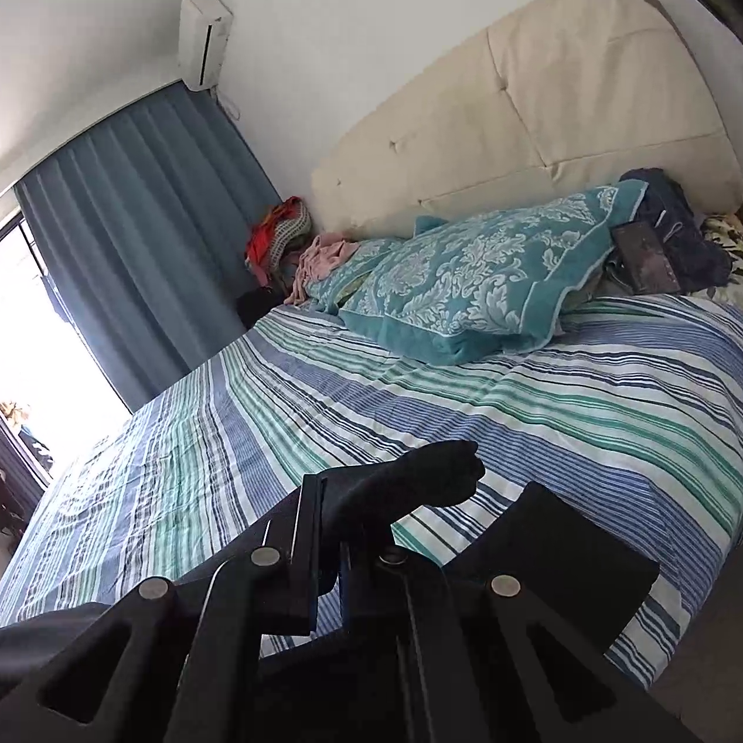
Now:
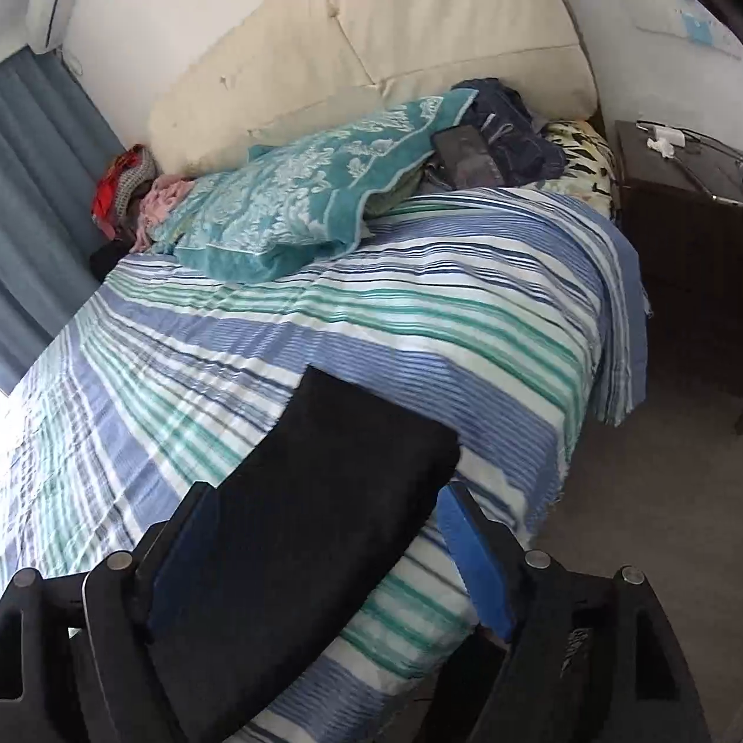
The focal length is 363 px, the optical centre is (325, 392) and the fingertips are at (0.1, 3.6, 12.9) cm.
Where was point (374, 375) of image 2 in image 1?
[577, 487]
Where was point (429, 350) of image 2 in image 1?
[633, 469]
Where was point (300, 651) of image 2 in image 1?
out of view
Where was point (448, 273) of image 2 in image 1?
[645, 388]
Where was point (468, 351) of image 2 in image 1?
[665, 473]
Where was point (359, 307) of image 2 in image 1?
[557, 412]
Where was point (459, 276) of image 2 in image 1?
[655, 393]
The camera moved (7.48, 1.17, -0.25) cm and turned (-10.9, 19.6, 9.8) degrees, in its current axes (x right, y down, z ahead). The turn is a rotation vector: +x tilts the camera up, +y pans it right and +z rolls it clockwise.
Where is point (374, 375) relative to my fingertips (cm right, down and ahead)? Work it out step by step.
Same point in image 1: (577, 487)
Lens distortion: too large to triangulate
Depth by eye ≈ 28.3 cm
Right of the camera = (x - centre x) · depth / focal length = (374 - 325) · 28.3 / 363 = 3.8 cm
Down from the camera = (y - centre y) · depth / focal length = (375 - 392) · 28.3 / 363 = -1.3 cm
Offset = (right, down, depth) - fingertips = (3.8, -1.3, 28.3) - (0.1, 3.6, 12.9) = (3.7, -4.9, 15.4) cm
Would closing now pinch that exact spot? no
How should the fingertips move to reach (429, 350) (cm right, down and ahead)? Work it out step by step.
Same point in image 1: (633, 469)
Lens distortion: too large to triangulate
Depth by eye ≈ 26.3 cm
Right of the camera ≈ 7.8 cm
Down from the camera ≈ -3.1 cm
Offset = (right, down, depth) - fingertips = (7.8, -3.1, 26.3) - (0.1, 3.6, 12.9) = (7.7, -6.7, 13.4) cm
Would closing now pinch that exact spot? no
